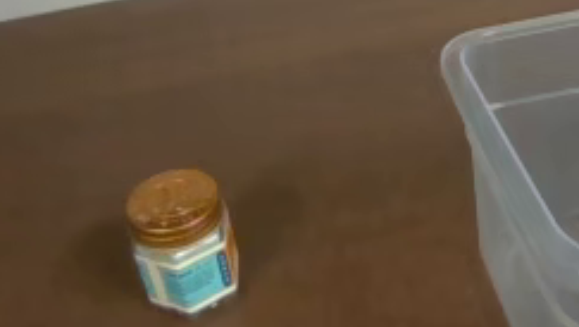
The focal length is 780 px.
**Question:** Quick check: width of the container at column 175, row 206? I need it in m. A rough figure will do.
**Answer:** approximately 0.04 m

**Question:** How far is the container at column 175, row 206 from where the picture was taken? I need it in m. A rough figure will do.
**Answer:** approximately 0.31 m

